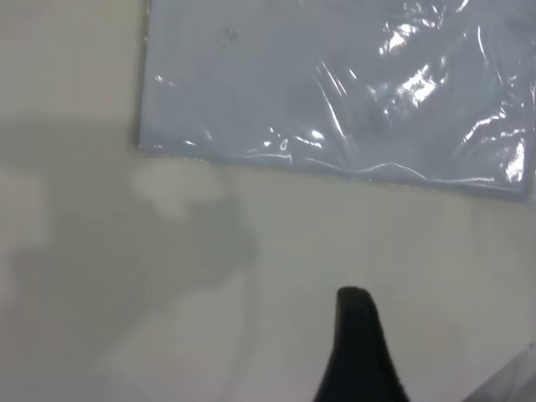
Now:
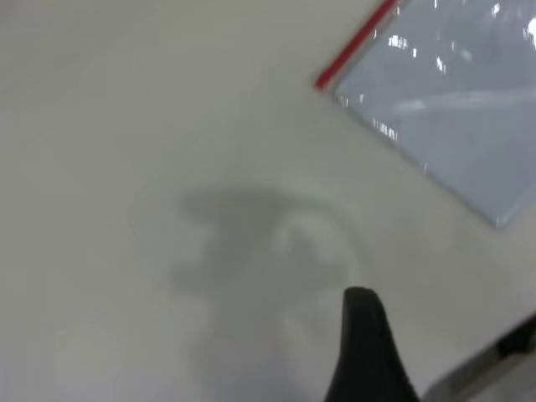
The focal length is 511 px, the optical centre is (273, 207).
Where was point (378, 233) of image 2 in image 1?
[292, 289]
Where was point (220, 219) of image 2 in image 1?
[61, 263]
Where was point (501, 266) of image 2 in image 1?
[427, 334]
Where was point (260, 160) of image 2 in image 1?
[135, 176]
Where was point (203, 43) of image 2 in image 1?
out of view
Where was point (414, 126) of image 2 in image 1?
[350, 152]
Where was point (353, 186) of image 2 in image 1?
[265, 224]
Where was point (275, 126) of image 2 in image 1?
[163, 127]
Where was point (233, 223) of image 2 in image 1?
[82, 269]
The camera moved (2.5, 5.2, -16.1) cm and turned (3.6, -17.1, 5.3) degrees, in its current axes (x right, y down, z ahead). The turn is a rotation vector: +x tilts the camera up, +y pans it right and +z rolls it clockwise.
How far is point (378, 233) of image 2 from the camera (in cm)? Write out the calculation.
In image 1: (292, 289)
Lens distortion: small
With the camera's turn undone = (292, 289) rotated by (-3.6, 17.1, -5.3) degrees = (462, 319)
Parallax in y = 319 − 233 = 86 px
Pixels from centre = 319 − 207 = 112 px
Depth = (focal length × move down − pixels from centre × move ahead) / parallax = (511 × 5.2 − 112 × (-16.1)) / 86 = (2657.2 − (-1803.2)) / 86 = 4460.4 / 86 = 51.9 cm
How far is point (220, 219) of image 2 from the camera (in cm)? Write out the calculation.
In image 1: (61, 263)
Lens distortion: small
With the camera's turn undone = (61, 263) rotated by (-3.6, 17.1, -5.3) degrees = (230, 302)
Parallax in y = 302 − 219 = 83 px
Pixels from centre = 302 − 207 = 95 px
Depth = (focal length × move down − pixels from centre × move ahead) / parallax = (511 × 5.2 − 95 × (-16.1)) / 83 = (2657.2 − (-1529.5)) / 83 = 4186.7 / 83 = 50.4 cm
